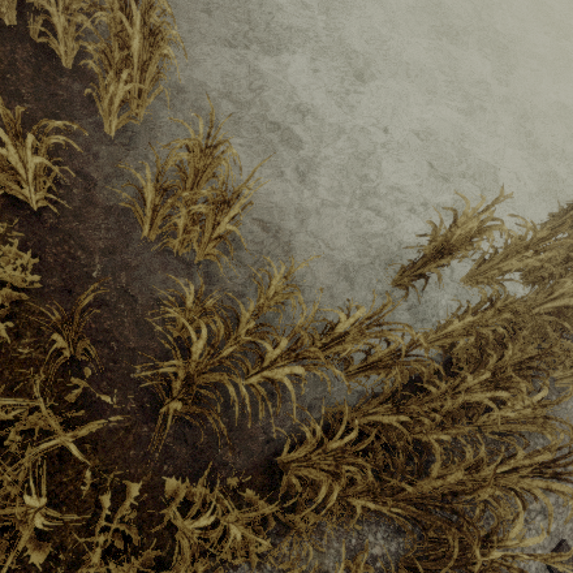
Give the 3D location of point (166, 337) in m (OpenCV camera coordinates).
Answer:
(-1.36, 0.57, 4.77)

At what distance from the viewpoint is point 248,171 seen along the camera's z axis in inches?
238

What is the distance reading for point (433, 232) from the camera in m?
6.49

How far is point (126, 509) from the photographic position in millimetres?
4065

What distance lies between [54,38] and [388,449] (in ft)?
21.1

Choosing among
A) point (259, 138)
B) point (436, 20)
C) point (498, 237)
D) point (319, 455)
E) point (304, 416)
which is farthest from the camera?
point (436, 20)

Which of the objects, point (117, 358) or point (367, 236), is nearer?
point (117, 358)

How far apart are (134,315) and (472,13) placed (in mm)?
11614

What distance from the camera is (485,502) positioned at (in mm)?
3990

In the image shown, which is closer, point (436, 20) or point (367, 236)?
point (367, 236)

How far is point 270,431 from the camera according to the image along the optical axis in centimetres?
485

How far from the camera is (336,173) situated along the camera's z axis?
6.71 m

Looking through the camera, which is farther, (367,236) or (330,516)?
(367,236)

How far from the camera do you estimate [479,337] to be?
20.4ft

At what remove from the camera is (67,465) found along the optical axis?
401 cm

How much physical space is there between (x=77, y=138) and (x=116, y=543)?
4.46 m

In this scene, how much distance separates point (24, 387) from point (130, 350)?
39.4 inches

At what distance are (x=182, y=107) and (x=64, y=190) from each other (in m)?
2.13

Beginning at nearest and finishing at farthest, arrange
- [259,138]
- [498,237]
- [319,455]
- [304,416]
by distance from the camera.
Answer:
[319,455] < [304,416] < [259,138] < [498,237]

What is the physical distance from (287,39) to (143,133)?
3585 mm

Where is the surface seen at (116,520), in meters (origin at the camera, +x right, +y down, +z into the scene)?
(-1.48, 2.04, 3.77)

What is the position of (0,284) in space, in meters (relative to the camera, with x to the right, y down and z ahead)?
(-2.91, -0.03, 4.32)

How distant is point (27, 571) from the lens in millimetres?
3669
